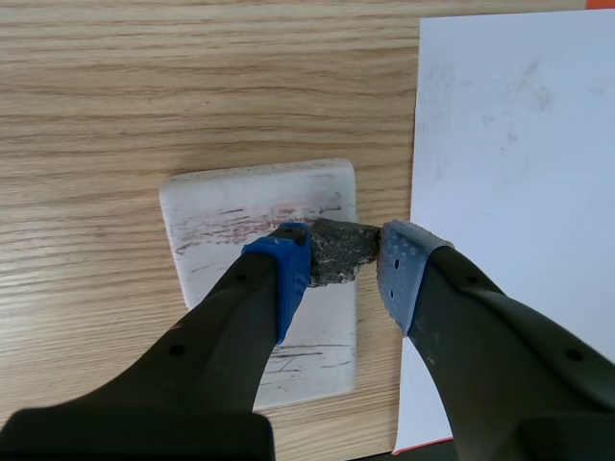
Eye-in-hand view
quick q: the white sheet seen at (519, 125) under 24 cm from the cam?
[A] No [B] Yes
B
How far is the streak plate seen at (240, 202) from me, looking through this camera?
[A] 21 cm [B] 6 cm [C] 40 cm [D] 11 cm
D
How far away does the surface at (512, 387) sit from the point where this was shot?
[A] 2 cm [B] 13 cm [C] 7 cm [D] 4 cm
C
